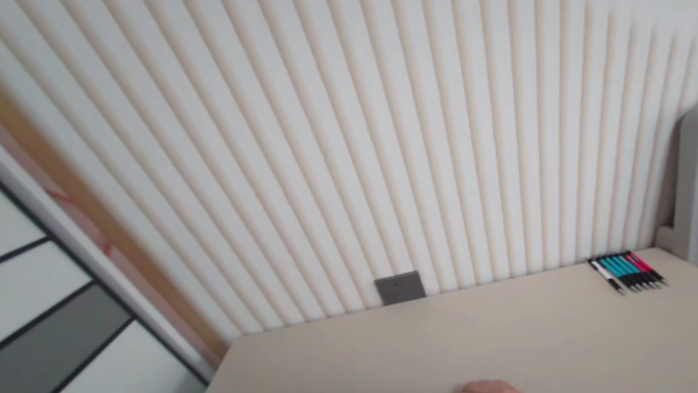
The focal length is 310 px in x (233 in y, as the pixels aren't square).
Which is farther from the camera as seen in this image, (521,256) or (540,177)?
(521,256)

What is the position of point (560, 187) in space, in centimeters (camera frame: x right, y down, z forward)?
(39.6, -2.2, 51.0)

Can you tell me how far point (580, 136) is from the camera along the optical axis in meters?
0.46

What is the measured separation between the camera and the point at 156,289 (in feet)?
2.16

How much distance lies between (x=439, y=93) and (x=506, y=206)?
29.4cm

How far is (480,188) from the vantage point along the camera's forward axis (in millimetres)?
516

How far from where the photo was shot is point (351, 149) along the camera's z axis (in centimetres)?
49.0

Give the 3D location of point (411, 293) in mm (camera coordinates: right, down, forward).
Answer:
(129, 266, 637)

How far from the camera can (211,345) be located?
73.4 cm

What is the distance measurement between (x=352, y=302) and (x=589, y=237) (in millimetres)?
535

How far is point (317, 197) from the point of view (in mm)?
534

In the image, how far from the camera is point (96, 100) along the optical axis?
18.88 inches

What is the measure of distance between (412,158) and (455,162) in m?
0.07

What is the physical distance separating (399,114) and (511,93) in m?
0.18

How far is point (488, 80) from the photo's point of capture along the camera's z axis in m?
0.42

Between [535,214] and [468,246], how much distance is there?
0.16 metres

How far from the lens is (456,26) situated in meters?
0.39

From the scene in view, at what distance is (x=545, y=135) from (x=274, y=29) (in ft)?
1.43

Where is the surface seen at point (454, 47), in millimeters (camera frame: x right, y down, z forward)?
(144, -276, 404)
